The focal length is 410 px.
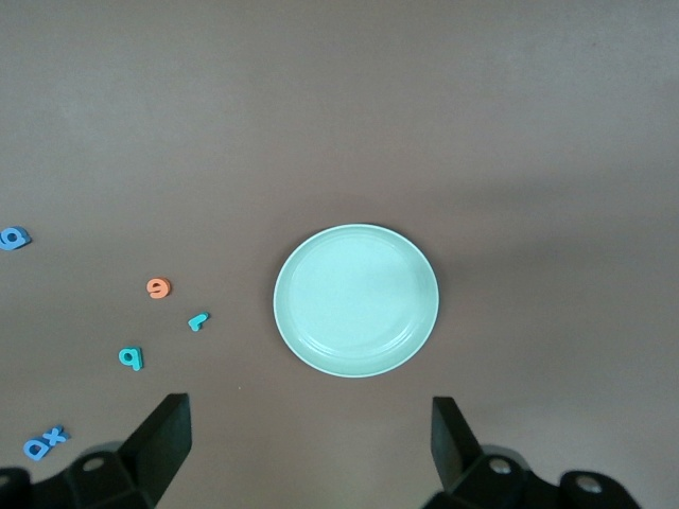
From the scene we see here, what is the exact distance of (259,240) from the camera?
49.5 cm

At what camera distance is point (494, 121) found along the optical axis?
46.2cm

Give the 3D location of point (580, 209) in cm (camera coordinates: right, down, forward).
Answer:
(28.8, -5.6, 49.2)

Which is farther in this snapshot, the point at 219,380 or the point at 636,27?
the point at 219,380

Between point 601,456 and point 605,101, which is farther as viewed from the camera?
point 601,456

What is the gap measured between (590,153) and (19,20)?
2.100 feet

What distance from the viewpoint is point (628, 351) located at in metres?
0.546

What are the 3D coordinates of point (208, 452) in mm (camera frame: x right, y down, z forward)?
(-190, 279, 580)

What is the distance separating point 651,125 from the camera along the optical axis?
18.35 inches

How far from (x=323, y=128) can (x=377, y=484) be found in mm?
503

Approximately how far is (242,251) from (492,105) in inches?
13.19

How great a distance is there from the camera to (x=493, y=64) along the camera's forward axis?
0.445m

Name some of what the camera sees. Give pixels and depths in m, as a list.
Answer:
- green plate (355, 299): 0.514 m

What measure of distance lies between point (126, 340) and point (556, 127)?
0.587 metres

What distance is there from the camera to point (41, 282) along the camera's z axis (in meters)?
0.505

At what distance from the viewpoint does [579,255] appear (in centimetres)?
50.8

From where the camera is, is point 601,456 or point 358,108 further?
point 601,456

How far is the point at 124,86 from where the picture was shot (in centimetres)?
44.5
